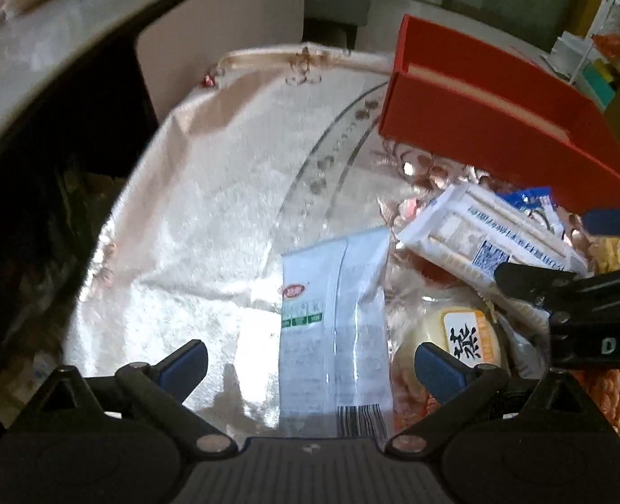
I need to know if the shiny cream tablecloth near x=201, y=207 is closer than 0.34 m to the camera. Answer yes or no.
Answer:
Yes
The round yellow snack near x=456, y=337 and the surface at x=119, y=438: which one is nearer to the camera? Use a full sentence.
Answer:
In the comparison between the round yellow snack near x=456, y=337 and the surface at x=119, y=438, the closer to the camera is the surface at x=119, y=438.
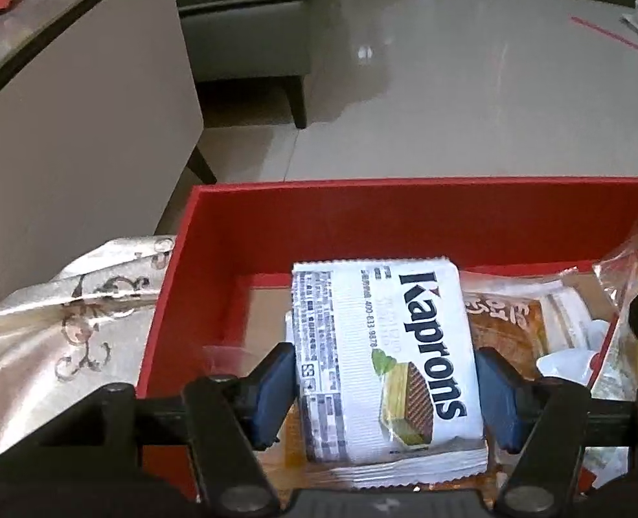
I need to know if the open red box near x=434, y=190 is closer than 0.1 m to the camera. Answer yes or no.
Answer:
No
The surface at x=444, y=2 and the grey table near x=26, y=157: which one is nearer to the camera? Use a full sentence.
Answer:
In the comparison between the surface at x=444, y=2 and the grey table near x=26, y=157, the closer to the camera is the grey table near x=26, y=157.
